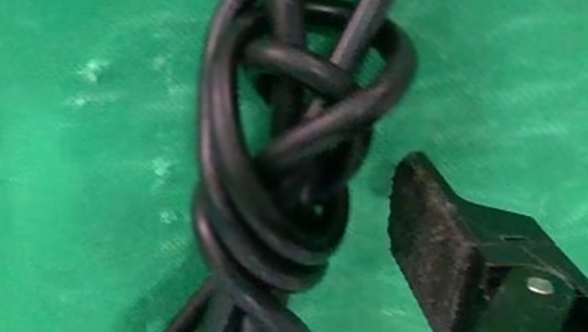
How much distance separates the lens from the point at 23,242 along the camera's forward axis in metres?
0.18

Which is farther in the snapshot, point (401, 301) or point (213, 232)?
point (401, 301)

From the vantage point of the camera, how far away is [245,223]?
0.483 ft

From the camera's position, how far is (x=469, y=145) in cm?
18.1

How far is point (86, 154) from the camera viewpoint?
171 millimetres

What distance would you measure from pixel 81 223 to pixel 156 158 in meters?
0.03

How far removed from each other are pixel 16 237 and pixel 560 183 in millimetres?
140

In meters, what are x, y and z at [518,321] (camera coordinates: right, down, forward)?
(0.032, 0.023, 0.110)

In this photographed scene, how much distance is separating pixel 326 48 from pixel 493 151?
51mm

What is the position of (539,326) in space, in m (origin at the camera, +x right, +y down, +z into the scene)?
(0.034, 0.023, 0.109)

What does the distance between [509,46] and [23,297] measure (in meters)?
0.14

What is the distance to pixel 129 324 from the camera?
0.618 ft

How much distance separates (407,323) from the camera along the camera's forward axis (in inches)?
7.83

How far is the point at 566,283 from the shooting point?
12.2 centimetres

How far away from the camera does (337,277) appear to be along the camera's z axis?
191 mm
